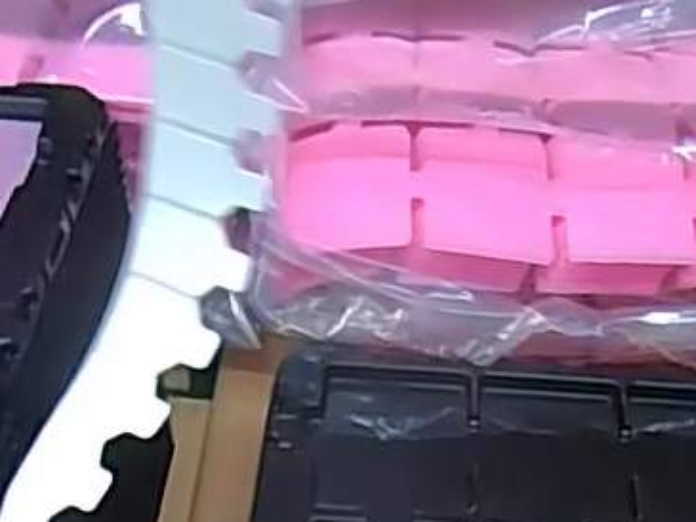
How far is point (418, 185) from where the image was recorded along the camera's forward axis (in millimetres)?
620

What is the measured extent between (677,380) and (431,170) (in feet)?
0.61

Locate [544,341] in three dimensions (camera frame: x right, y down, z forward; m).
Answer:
(0.106, 0.044, 0.570)

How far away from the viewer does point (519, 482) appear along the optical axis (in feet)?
1.73

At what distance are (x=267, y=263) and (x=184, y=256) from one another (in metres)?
0.35

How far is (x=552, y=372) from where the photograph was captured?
0.58m

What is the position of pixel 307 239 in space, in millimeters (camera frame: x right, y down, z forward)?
(-20, -11, 593)

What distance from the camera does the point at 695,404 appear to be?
58.5 cm

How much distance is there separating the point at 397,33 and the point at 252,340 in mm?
226

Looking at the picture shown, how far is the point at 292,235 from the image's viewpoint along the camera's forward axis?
1.951 ft

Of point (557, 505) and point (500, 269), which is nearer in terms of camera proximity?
point (557, 505)

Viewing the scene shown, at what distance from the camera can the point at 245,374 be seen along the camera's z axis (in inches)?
27.49

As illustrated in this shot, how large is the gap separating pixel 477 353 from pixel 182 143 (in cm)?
34.5

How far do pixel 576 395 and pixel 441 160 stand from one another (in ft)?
0.52

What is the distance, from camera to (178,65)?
242 millimetres

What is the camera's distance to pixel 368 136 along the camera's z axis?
645 millimetres

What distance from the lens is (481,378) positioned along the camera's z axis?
0.57m

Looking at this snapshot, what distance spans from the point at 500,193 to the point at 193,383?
240mm

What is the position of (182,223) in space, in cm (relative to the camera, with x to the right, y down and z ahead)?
(-3.8, -0.8, 26.3)
